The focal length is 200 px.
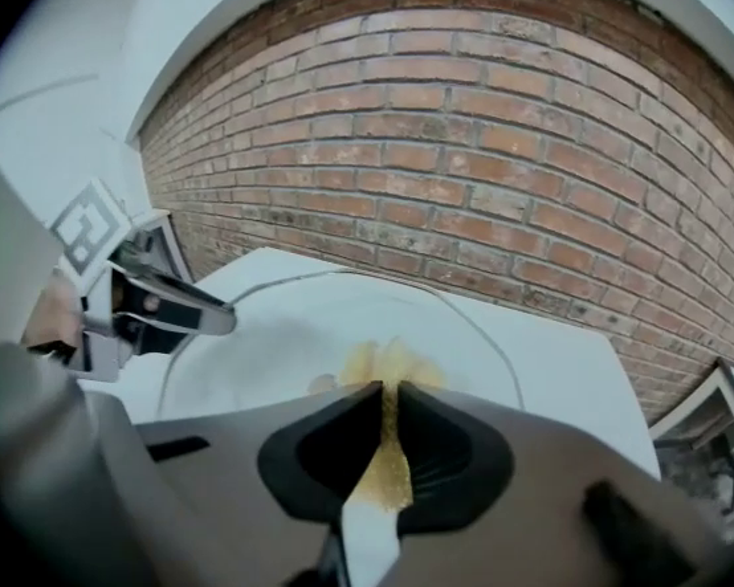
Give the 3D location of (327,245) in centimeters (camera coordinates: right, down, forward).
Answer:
(-11.1, -13.4, 55.5)

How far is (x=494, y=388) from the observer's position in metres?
0.197

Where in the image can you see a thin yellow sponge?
[387, 455]

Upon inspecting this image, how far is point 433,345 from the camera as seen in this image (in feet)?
0.831

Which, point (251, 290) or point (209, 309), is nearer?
point (209, 309)

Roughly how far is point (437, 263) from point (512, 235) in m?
0.171

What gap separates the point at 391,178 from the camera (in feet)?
1.245

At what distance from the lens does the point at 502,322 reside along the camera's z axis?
0.922ft

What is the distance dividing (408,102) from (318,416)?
467 millimetres

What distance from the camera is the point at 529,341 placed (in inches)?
9.74

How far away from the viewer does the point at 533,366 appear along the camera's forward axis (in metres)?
0.213

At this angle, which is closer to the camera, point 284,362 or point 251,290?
point 284,362

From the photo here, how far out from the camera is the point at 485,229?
0.348 meters

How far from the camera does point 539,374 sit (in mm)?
202

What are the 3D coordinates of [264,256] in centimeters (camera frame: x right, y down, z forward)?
(-24.5, -8.6, 45.1)

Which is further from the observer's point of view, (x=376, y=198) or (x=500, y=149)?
(x=376, y=198)

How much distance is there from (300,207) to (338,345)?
1.434 feet

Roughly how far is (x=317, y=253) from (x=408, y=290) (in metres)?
0.349
